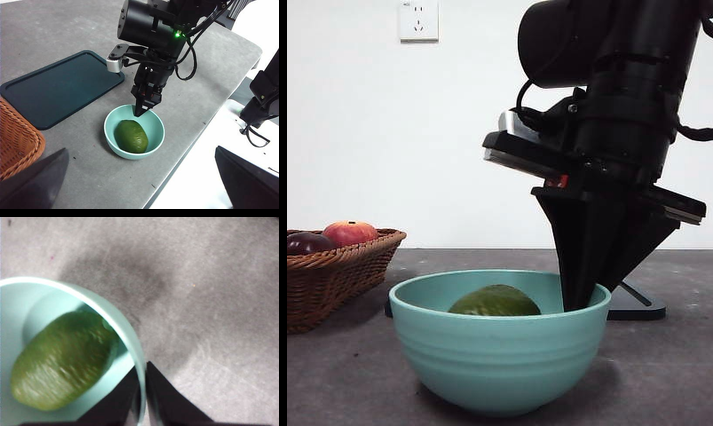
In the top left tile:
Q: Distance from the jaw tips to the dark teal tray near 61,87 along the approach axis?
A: 14 inches.
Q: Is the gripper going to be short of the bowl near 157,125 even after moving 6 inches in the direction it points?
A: Yes.
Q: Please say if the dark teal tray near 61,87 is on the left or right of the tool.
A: Left.
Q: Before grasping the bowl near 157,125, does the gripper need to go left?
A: No.
